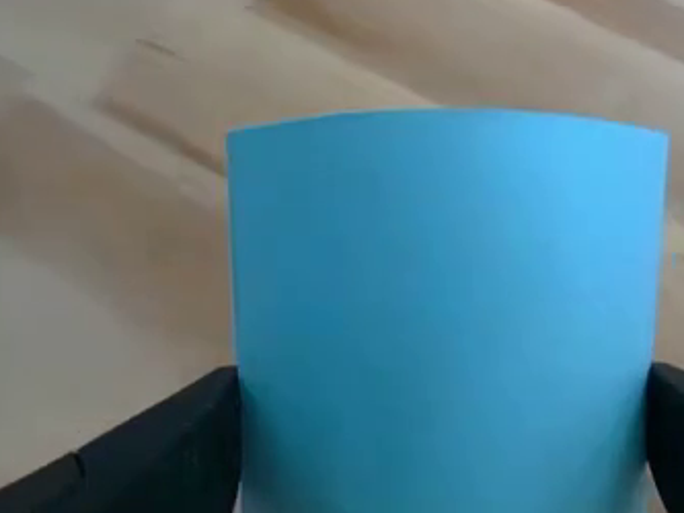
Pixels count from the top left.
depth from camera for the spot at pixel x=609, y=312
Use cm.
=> 8.5 cm.
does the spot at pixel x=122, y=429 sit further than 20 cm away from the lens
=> No.
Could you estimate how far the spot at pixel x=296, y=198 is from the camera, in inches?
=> 3.4 in.
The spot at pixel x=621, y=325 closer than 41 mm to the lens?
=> No.
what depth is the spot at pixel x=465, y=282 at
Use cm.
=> 7.9 cm.
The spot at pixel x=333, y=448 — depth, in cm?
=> 8.5 cm.
